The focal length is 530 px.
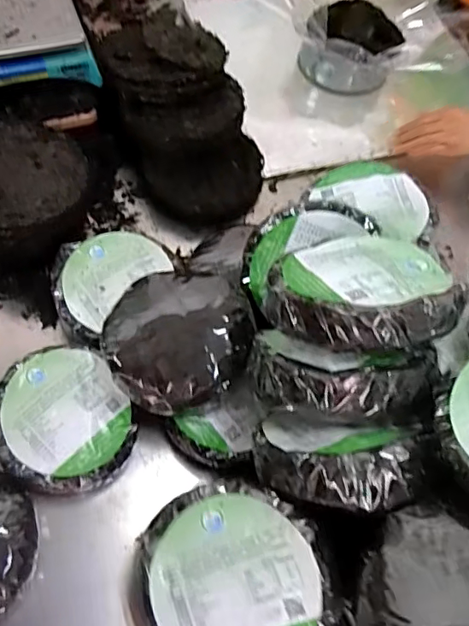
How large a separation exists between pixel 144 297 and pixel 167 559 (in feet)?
0.944

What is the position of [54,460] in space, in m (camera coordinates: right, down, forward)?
(-0.209, 0.168, 0.575)

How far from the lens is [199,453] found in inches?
24.64

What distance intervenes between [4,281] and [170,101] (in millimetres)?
390

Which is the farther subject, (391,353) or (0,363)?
(0,363)

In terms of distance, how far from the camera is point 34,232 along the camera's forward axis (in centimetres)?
66.9

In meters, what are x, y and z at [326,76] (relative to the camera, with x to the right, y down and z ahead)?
(0.164, -0.450, 1.055)

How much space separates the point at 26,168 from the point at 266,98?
1.949 ft

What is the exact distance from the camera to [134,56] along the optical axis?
84.2 centimetres

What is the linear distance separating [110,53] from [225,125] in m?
0.242

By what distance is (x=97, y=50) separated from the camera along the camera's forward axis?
90.5cm

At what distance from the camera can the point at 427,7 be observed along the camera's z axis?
1.099 m

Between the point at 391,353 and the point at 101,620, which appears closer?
the point at 391,353

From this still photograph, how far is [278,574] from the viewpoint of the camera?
478 millimetres

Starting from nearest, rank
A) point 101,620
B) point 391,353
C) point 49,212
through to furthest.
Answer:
1. point 391,353
2. point 101,620
3. point 49,212

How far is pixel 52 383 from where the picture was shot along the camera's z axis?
2.010 ft

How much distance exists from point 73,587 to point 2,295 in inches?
15.85

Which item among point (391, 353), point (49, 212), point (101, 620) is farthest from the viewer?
point (49, 212)

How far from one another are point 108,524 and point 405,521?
13.61 inches

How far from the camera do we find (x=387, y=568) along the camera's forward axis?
43.9 centimetres

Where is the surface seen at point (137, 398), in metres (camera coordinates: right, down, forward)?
(-0.116, 0.099, 0.594)

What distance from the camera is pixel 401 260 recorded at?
56.0 centimetres

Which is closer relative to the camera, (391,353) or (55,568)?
(391,353)
